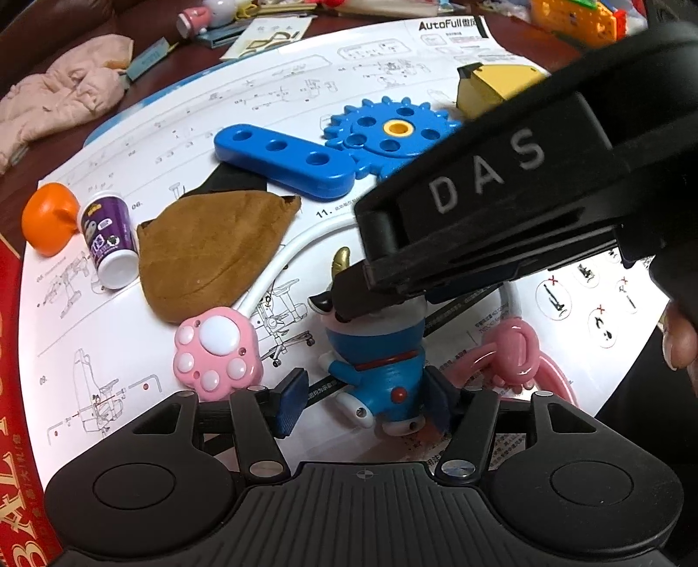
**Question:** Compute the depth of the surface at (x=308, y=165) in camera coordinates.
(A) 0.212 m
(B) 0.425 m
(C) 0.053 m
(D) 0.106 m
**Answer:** A

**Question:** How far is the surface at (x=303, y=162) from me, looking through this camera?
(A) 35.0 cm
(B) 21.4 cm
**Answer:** B

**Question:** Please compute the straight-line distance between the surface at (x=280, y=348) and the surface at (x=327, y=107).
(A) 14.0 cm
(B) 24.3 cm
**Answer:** B

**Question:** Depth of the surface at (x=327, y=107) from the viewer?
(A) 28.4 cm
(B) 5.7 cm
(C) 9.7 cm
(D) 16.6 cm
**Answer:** A

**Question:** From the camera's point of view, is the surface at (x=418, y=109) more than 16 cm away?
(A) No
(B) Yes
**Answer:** B

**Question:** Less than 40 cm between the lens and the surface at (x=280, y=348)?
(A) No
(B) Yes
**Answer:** B

